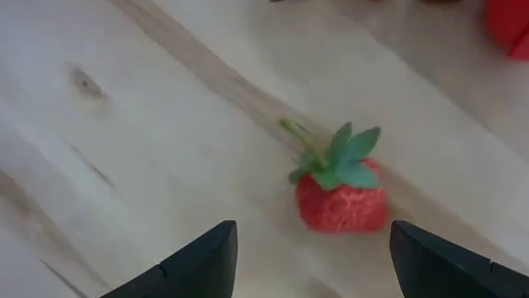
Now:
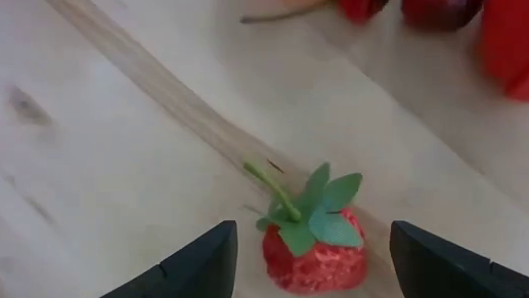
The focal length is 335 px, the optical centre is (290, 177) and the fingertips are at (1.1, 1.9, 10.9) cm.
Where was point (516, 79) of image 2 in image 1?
[516, 40]
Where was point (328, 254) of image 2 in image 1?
[353, 195]
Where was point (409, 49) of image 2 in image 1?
[421, 19]
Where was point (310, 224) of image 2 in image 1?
[336, 171]
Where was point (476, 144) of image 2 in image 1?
[481, 102]
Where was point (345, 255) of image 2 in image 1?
[367, 196]
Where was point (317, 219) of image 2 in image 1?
[342, 167]
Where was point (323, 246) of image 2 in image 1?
[349, 188]
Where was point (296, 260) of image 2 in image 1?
[325, 200]
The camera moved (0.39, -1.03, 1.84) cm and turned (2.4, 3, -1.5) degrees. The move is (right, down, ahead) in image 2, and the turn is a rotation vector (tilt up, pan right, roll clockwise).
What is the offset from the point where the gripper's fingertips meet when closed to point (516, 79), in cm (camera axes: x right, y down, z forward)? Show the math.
In image 1: (516, 40)
Lens distortion: small
Without the rotation = (516, 40) rotated by (-2.4, -3, 1.5) degrees = (491, 66)
Shift in x = 491 − 516 = -25 px
Pixels from centre = 491 − 290 = 201 px
Depth = (focal length × move right − pixels from centre × move ahead) / shift = (335 × 0.39 − 201 × 1.84) / (-25) = (130.65 − 369.84) / (-25) = -239.19 / (-25) = 9.6 cm
Right of the camera = (x − centre x) × depth / focal length = (516 − 290) × 9.6 / 335 = 6.5 cm
Down from the camera = (y − centre y) × depth / focal length = (79 − 177) × 9.6 / 335 = -2.8 cm
From the fingertips = (right, down, depth) − fingertips = (6.5, -2.8, 9.6) − (1.1, 1.9, 10.9) = (5.4, -4.7, -1.3) cm
Between the fingers? no
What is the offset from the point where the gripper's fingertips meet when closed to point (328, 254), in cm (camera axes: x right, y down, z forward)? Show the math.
In image 1: (353, 195)
Lens distortion: small
Without the rotation = (353, 195) rotated by (-2.4, -3, 1.5) degrees = (335, 210)
Shift in y = 210 − 254 = -44 px
Pixels from centre = 210 − 177 = 33 px
Depth = (focal length × move down − pixels from centre × move ahead) / shift = (335 × (-1.03) − 33 × 1.84) / (-44) = (-345.05 − 60.72) / (-44) = -405.77 / (-44) = 9.2 cm
Right of the camera = (x − centre x) × depth / focal length = (328 − 290) × 9.2 / 335 = 1.0 cm
Down from the camera = (y − centre y) × depth / focal length = (254 − 177) × 9.2 / 335 = 2.1 cm
From the fingertips = (right, down, depth) − fingertips = (1.0, 2.1, 9.2) − (1.1, 1.9, 10.9) = (-0.1, 0.2, -1.7) cm
Between the fingers? yes
